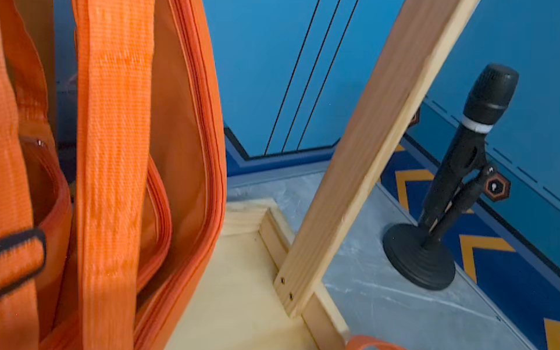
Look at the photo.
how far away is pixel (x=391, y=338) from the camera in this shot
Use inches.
about 19.6 inches
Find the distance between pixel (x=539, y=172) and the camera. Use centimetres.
about 61.2 centimetres
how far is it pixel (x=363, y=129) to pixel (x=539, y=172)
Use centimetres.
about 41.9 centimetres
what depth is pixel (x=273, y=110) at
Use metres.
about 0.610 metres
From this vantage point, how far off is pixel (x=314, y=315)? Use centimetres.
about 45.0 centimetres
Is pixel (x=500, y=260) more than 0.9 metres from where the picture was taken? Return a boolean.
false
